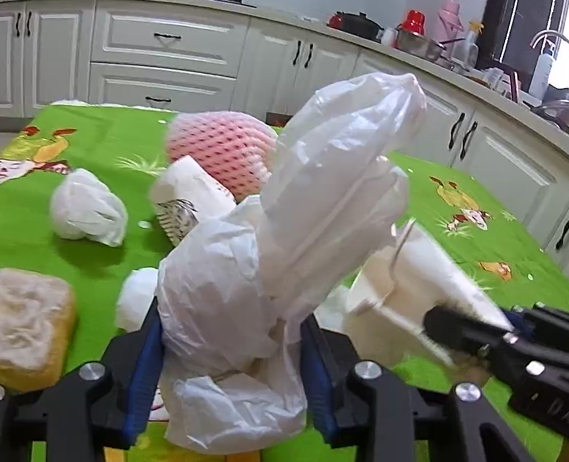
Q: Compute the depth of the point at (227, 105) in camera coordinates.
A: Measured from the camera, the point at (227, 105) is 65.2 inches away.
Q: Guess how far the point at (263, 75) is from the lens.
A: The depth of the point at (263, 75) is 63.1 inches.
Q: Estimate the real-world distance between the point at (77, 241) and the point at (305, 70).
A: distance from the point at (77, 241) to the point at (305, 70) is roughly 65.1 inches
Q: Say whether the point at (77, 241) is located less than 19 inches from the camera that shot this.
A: Yes.
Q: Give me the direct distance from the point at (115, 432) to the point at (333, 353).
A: The straight-line distance between the point at (115, 432) and the point at (333, 353) is 2.3 inches.
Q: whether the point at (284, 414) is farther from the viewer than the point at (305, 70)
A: No.
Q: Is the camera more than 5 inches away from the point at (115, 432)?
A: No.
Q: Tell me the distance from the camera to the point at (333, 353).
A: The camera sees the point at (333, 353) at a depth of 3.5 inches.
